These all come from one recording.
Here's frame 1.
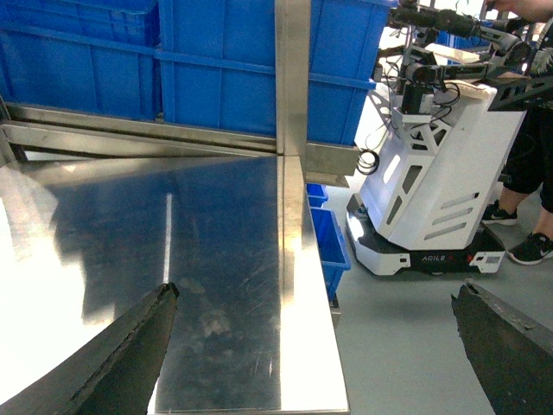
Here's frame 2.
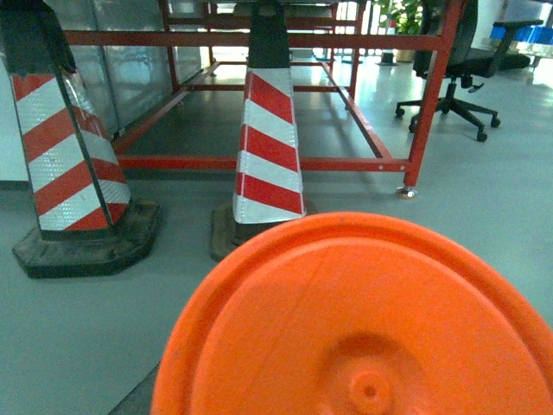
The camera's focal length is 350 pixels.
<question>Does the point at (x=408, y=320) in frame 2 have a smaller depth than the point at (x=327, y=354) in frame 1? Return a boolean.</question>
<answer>true</answer>
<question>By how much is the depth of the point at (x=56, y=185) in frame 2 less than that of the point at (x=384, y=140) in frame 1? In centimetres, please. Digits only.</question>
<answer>75</answer>
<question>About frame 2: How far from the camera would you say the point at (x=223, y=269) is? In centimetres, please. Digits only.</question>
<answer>9</answer>
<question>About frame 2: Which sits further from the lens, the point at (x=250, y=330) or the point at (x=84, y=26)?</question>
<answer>point at (x=84, y=26)</answer>
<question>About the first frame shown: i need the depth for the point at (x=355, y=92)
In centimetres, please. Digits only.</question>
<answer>77</answer>
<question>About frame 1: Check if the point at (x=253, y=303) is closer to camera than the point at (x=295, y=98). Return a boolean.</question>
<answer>true</answer>
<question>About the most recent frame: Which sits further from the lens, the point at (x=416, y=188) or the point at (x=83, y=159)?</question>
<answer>point at (x=416, y=188)</answer>
